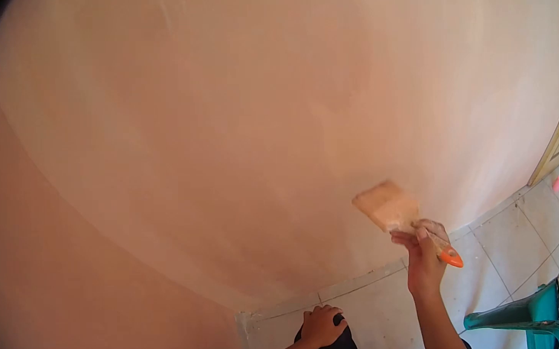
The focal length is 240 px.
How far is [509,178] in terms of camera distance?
2.136 ft

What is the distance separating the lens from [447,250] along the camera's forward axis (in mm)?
278

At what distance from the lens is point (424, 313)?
0.301m

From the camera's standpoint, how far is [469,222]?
79.8 centimetres

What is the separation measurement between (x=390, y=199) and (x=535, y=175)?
4.024 feet

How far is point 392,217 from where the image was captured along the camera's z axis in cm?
34.7

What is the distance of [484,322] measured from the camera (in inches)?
17.19

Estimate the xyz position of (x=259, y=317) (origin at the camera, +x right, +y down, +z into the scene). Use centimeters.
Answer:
(-11.2, 62.2, 89.8)

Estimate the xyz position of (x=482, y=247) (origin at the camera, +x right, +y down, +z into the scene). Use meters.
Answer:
(0.912, 0.329, 0.733)

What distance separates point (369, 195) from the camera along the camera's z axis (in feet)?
1.276

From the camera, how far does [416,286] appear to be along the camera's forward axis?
0.311 metres

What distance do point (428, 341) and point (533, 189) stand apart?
1.275 metres

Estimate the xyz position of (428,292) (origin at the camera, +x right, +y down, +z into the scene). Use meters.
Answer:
(0.235, 0.193, 0.289)

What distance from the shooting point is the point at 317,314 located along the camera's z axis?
1.842 ft

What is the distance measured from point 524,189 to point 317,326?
134.3 cm
